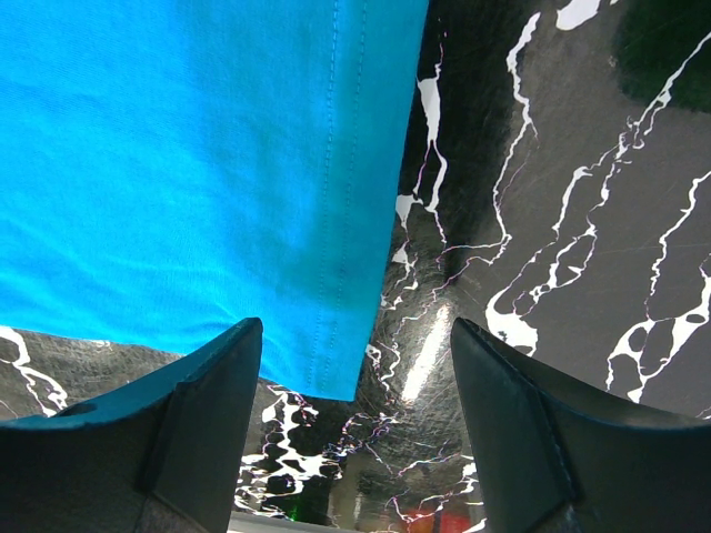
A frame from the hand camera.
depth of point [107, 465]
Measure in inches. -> about 2.3 inches
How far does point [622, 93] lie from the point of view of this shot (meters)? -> about 0.109 meters
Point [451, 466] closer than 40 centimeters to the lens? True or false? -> true
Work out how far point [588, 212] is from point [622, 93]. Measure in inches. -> about 1.4 inches
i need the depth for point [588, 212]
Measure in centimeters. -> about 13.2 centimeters
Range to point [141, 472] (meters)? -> about 0.069 meters
